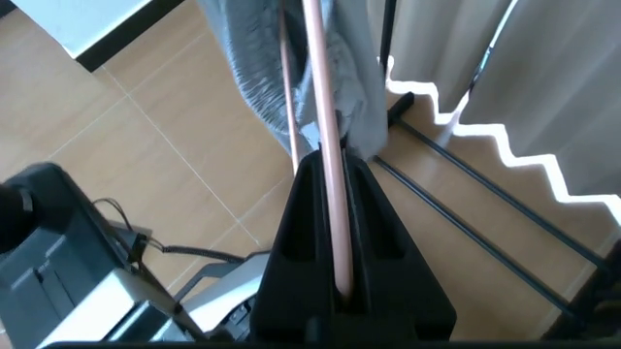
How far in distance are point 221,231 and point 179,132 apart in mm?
434

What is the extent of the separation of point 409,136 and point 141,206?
95.5cm

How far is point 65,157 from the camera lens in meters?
1.234

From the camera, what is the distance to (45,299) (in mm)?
352

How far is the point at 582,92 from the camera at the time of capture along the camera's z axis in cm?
69.8

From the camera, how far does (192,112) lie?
1.203 meters

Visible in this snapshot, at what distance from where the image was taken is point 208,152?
112.7cm

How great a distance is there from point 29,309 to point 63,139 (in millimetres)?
1189

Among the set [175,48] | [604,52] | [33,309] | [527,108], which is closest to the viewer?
[33,309]

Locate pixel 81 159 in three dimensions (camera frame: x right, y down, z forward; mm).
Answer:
(-892, -63, 1211)

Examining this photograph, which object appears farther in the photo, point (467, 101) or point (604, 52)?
point (467, 101)

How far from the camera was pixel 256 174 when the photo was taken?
1065 millimetres

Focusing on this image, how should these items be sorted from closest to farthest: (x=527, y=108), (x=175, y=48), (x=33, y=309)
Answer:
(x=33, y=309)
(x=527, y=108)
(x=175, y=48)

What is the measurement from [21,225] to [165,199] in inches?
29.29

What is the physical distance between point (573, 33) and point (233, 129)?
3.171ft

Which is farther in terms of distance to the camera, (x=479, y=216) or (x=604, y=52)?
(x=479, y=216)

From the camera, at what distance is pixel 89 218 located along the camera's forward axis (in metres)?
0.388

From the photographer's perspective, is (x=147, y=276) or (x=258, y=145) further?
(x=258, y=145)

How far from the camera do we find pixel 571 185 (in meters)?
0.890

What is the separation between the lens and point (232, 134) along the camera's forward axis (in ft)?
3.729

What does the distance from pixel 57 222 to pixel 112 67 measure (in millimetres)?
1249

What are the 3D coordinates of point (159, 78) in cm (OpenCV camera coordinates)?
(-62.5, -40.5, 129.3)

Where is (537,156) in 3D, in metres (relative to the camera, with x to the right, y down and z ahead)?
(0.677, -0.057, 0.930)
